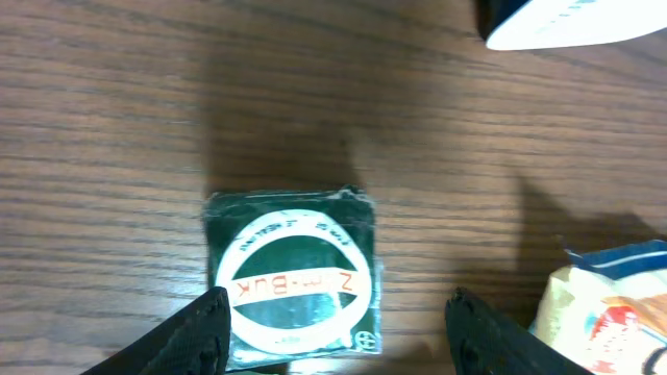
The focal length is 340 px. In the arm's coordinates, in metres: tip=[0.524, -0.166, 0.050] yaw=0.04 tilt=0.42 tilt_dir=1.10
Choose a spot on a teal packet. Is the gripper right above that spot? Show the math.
Teal packet: pixel (293, 264)
Going straight down, the gripper lands at: (318, 278)
Error right in the picture ~ -0.009 m
Error up in the picture ~ 0.005 m
Picture right, in the arm's axes = (cos(yaw), sin(yaw)) = (cos(0.04), sin(0.04)) = (0.999, 0.040)
Picture up, in the arm's axes = (-sin(yaw), cos(yaw)) = (-0.040, 0.999)
Move = error right * picture right + error up * picture up = -0.009 * (0.999, 0.040) + 0.005 * (-0.040, 0.999) = (-0.009, 0.005) m
New position = tip + move = (0.524, -0.166) + (-0.009, 0.005) = (0.515, -0.161) m
Length of the move = sqrt((-0.009)**2 + 0.005**2) = 0.010 m
Lined up (within 0.02 m)? 0.010 < 0.02, so yes
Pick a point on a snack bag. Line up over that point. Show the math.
Snack bag: pixel (600, 322)
Going straight down, the gripper lands at: (318, 278)
Error right in the picture ~ 0.101 m
Error up in the picture ~ -0.016 m
Picture right, in the arm's axes = (cos(yaw), sin(yaw)) = (cos(0.04), sin(0.04)) = (0.999, 0.040)
Picture up, in the arm's axes = (-sin(yaw), cos(yaw)) = (-0.040, 0.999)
Move = error right * picture right + error up * picture up = 0.101 * (0.999, 0.040) + (-0.016) * (-0.040, 0.999) = (0.102, -0.012) m
New position = tip + move = (0.524, -0.166) + (0.102, -0.012) = (0.626, -0.178) m
Length of the move = sqrt(0.102**2 + (-0.012)**2) = 0.103 m
Already lined up (within 0.02 m)? 0.103 >= 0.02, so no
